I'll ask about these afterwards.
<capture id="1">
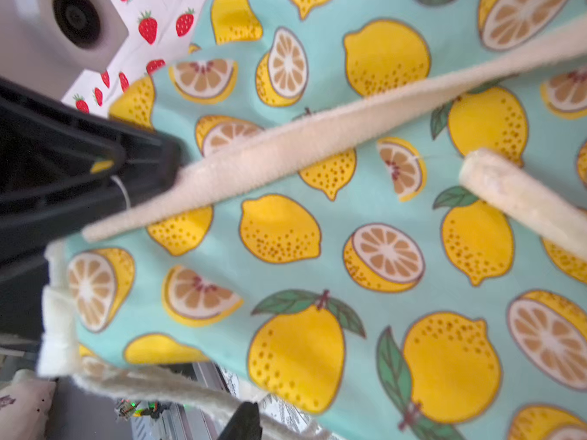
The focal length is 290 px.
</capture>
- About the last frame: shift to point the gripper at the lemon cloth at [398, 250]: Right by 0.023 meters; up by 0.052 meters.
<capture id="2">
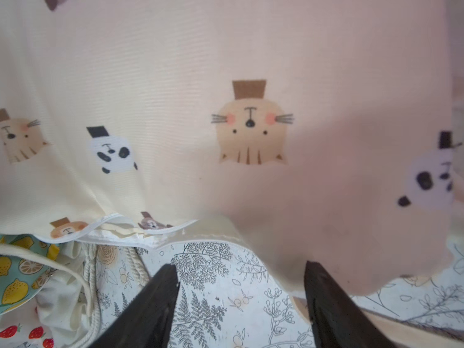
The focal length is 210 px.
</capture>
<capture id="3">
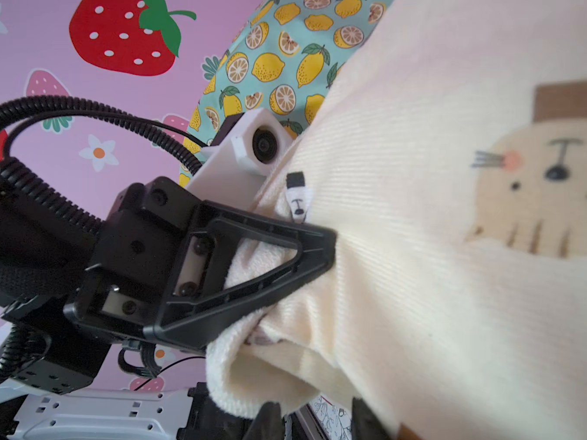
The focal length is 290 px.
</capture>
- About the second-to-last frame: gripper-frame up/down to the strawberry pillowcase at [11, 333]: Down by 0.199 meters.
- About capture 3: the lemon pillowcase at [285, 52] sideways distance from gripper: Left by 0.027 meters.
